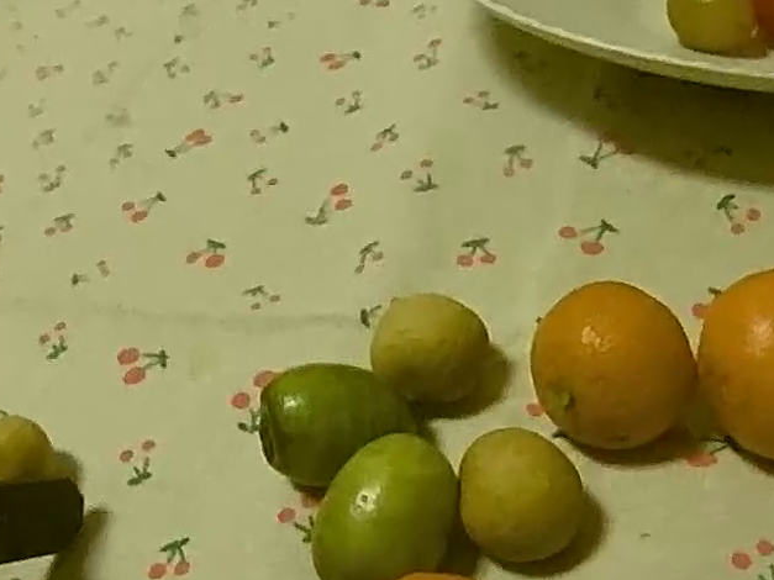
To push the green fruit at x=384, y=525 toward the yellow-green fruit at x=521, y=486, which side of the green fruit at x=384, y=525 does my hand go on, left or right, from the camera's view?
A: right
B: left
B
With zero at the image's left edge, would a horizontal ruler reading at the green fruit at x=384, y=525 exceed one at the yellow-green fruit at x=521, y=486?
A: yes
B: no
B
